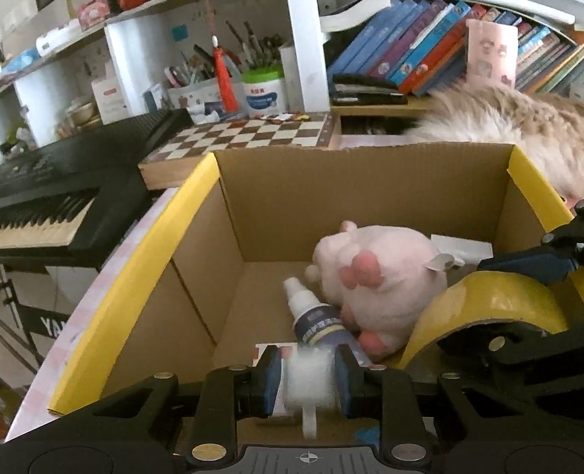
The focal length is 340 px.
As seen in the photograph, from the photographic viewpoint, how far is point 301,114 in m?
0.502

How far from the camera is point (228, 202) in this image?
0.278 metres

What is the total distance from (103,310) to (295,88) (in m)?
0.541

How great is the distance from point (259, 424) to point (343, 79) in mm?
530

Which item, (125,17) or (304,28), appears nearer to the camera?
(304,28)

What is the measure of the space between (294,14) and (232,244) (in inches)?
14.52

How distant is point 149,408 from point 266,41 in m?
0.768

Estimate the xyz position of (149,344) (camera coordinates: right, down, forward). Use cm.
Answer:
(-7.7, 5.6, 16.5)

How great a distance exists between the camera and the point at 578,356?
6.8cm

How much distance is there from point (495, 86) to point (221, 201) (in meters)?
0.375

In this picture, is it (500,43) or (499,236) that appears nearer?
(499,236)

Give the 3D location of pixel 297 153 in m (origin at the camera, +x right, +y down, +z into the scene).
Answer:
(0.003, -0.061, 0.244)

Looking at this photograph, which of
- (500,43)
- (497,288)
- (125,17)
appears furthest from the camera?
(125,17)

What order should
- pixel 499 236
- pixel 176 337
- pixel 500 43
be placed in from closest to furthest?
pixel 176 337 → pixel 499 236 → pixel 500 43

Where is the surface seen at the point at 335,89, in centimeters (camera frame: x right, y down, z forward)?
(6.9, -25.1, 53.8)

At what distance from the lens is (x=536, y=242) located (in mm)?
174

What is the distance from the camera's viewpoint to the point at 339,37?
53.4cm

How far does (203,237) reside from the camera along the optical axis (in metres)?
0.238

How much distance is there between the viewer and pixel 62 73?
2.585 feet

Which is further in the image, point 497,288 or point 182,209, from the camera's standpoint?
point 182,209

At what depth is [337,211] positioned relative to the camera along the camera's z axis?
26.6cm

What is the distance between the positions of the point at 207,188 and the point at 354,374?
181mm

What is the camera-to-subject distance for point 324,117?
485mm
